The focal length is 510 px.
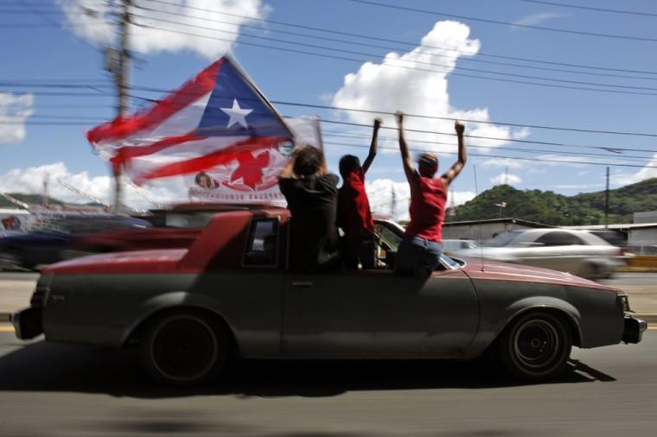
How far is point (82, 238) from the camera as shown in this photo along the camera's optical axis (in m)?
12.0

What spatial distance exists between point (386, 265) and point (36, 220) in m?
21.0

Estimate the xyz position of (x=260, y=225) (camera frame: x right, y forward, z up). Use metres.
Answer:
(-0.56, 4.25, -0.06)

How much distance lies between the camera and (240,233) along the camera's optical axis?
4.20m

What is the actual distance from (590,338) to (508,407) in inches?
43.4

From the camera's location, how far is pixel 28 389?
160 inches

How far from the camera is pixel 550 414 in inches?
146

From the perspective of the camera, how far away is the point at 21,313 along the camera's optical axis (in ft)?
13.5

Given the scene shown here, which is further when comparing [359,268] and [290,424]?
[359,268]

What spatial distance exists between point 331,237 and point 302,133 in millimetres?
3710

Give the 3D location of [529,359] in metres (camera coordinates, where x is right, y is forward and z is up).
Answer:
(1.73, 4.39, -1.21)

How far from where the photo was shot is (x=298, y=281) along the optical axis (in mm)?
4086

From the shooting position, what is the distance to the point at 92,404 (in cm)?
375

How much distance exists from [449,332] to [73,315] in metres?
2.99

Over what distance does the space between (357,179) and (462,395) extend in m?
1.96

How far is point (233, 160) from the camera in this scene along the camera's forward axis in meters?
7.68

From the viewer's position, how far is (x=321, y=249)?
4.07 metres

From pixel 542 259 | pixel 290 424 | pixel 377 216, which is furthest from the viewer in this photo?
pixel 542 259

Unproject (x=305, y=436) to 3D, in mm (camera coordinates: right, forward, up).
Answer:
(-145, 3250, -1386)

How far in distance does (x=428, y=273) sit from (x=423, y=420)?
1.18m

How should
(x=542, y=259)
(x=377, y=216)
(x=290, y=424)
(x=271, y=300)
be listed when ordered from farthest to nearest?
1. (x=542, y=259)
2. (x=377, y=216)
3. (x=271, y=300)
4. (x=290, y=424)

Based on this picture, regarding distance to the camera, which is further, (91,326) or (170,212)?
(170,212)

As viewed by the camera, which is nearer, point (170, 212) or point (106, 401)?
point (106, 401)
